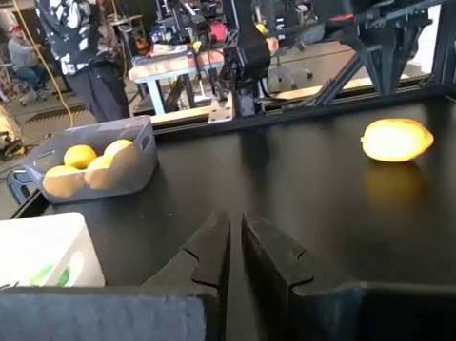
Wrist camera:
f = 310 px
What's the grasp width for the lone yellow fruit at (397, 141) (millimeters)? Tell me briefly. The estimated width of the lone yellow fruit at (397, 141) is 57 millimeters.
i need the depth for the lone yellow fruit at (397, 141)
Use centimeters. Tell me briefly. Measured from the camera, the lone yellow fruit at (397, 141) is 39.3 centimeters away.
